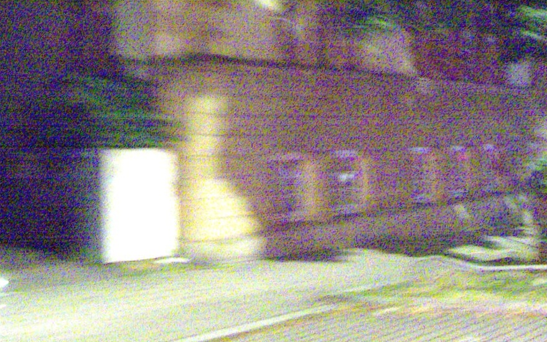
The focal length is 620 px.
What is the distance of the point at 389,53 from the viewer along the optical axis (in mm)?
11490

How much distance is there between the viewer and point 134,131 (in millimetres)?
8023

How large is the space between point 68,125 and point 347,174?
4.81m

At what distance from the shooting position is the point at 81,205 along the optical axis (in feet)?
26.3

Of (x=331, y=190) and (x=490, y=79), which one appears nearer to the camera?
(x=331, y=190)

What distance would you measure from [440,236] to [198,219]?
5803 millimetres

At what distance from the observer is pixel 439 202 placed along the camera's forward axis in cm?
1280

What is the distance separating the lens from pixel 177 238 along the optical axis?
27.1 feet

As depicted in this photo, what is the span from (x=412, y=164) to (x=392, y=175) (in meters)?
0.68

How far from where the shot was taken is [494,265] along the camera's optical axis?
8.63m

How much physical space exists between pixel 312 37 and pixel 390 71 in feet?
7.00

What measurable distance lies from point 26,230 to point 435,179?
8.01 m

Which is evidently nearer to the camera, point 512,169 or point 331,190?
point 331,190

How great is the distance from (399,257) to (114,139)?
14.8 ft

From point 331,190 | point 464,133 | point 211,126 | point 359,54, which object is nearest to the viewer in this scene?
point 211,126

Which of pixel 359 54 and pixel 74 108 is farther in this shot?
pixel 359 54

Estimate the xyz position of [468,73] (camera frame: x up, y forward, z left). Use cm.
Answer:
(199, 1417, -399)

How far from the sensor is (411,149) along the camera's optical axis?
12.1 meters

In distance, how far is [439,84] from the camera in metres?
12.8

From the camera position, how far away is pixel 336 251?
963 centimetres

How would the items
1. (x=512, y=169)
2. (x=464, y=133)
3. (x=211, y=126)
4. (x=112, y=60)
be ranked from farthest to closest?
(x=512, y=169)
(x=464, y=133)
(x=112, y=60)
(x=211, y=126)

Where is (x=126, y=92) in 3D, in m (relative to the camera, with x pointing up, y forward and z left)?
(1.02, 8.08, 1.96)

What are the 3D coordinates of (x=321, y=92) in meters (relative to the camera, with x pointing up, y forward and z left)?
(1.18, 9.95, -0.70)
